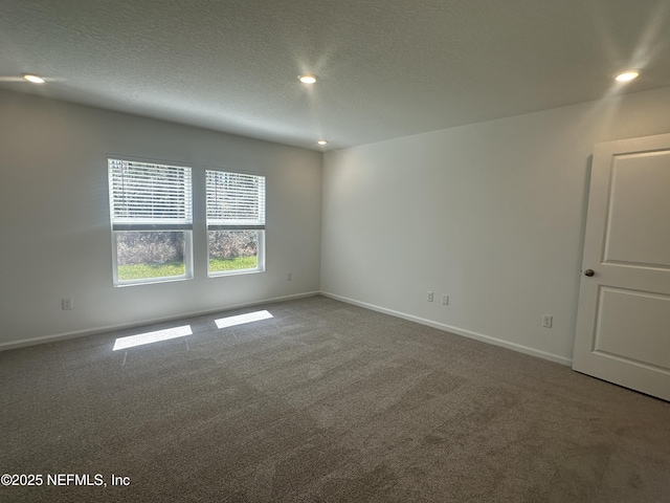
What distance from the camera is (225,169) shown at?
14.8ft

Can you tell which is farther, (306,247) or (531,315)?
(306,247)

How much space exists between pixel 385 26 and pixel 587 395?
3107mm

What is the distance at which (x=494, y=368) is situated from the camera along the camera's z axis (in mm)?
3062

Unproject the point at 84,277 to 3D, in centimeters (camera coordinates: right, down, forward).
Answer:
(-276, 28, 356)

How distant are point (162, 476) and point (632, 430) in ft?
9.71

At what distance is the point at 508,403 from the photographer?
8.09ft

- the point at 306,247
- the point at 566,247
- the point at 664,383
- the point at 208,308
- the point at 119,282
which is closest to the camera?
the point at 664,383

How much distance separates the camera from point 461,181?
3828 millimetres

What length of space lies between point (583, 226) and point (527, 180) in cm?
68

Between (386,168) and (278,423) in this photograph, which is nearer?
(278,423)

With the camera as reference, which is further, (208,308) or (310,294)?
(310,294)

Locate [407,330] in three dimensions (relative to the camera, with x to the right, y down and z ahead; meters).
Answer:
(0.91, 0.99, 4.04)

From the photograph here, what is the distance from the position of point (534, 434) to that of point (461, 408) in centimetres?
47

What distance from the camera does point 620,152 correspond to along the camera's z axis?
8.89ft

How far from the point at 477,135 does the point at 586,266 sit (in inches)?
68.8

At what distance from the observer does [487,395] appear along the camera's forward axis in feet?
8.45

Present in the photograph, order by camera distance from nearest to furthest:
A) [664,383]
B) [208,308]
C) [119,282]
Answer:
1. [664,383]
2. [119,282]
3. [208,308]

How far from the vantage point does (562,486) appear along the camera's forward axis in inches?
66.9

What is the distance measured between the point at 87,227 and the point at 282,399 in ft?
9.49

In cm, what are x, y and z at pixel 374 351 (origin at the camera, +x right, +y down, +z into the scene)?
(41, 104, 338)

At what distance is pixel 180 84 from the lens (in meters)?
2.78

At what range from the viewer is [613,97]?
2812mm
